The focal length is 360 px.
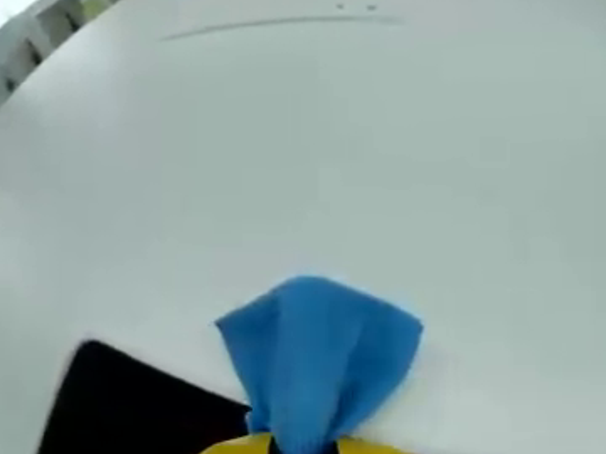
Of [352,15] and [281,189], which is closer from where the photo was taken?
[281,189]

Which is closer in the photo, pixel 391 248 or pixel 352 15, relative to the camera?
pixel 391 248

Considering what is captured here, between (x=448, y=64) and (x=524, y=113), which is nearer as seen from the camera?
(x=524, y=113)

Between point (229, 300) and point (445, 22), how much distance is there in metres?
0.34

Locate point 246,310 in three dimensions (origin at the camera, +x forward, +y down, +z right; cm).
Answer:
(12.2, 2.9, -2.0)

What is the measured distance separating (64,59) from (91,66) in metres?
0.20

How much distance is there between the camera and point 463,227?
16.7cm

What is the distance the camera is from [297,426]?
91 mm

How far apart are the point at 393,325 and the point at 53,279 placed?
221 millimetres

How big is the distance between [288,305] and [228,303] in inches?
2.52

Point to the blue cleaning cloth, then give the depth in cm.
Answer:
(317, 352), 10.4 cm

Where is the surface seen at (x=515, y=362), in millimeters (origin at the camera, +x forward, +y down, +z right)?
(125, 55, 93)

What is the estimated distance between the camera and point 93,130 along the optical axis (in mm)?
300

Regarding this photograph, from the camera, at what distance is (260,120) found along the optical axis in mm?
243

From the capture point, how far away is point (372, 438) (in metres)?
0.12

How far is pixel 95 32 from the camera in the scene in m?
0.58

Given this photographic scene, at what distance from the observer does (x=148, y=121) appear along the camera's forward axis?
278mm

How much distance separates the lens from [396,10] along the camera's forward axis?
0.33 metres
